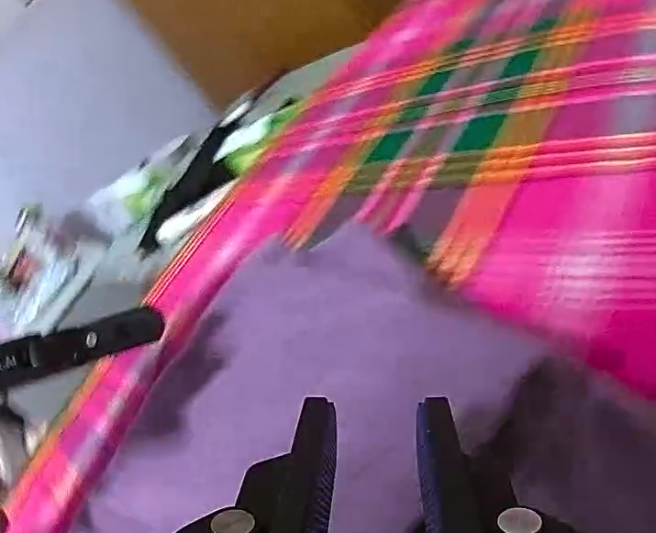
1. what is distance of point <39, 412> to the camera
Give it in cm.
Around 107.7 centimetres
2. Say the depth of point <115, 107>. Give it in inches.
Around 63.0 inches
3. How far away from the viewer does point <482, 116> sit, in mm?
Around 334 millimetres
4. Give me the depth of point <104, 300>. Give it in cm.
Around 113.2 centimetres
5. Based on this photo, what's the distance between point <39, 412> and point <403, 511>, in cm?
Around 114.7 centimetres
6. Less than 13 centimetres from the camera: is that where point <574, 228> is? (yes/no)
No
